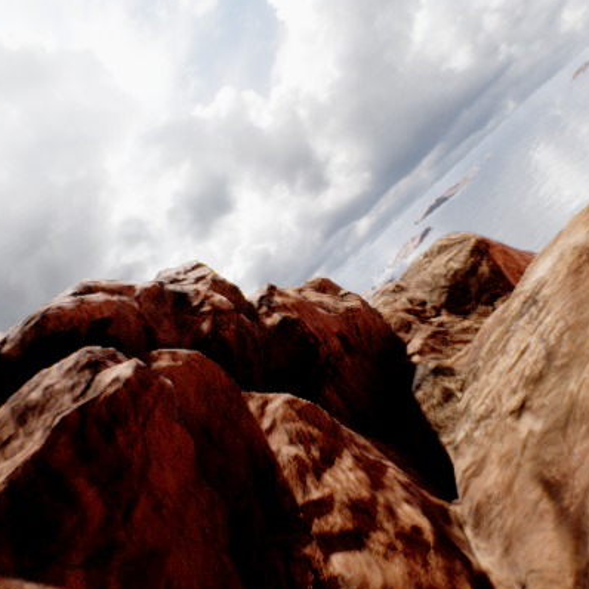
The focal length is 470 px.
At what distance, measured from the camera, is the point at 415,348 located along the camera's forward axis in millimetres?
19265

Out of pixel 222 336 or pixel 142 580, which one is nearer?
pixel 142 580

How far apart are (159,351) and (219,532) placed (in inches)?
200

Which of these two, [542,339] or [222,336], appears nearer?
[542,339]

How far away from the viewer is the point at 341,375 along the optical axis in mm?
17115

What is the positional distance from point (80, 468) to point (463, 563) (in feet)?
22.8

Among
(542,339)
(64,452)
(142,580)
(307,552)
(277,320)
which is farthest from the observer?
(277,320)

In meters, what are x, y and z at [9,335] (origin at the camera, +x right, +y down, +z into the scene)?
(-6.73, 0.99, 11.50)

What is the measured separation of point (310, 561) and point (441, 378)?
9.69 meters

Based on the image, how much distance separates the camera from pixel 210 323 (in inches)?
607

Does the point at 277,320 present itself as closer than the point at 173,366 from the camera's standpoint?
No

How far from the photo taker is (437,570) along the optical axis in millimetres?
8021

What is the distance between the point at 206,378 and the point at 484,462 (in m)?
7.15

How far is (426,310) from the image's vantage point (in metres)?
23.6

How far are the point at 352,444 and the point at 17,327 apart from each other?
8819 mm

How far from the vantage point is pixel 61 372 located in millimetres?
9435

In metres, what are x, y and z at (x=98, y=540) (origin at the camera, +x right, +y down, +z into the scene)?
(-2.65, 3.36, 6.49)

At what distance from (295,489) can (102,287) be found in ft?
25.9

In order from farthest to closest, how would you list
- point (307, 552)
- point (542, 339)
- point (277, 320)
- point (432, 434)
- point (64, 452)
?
point (277, 320)
point (432, 434)
point (542, 339)
point (307, 552)
point (64, 452)

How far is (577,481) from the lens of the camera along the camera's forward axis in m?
7.52

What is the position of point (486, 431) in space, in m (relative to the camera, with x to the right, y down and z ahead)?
(4.86, 3.48, 11.73)

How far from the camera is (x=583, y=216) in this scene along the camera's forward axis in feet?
39.7

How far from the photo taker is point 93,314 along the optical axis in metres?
12.1
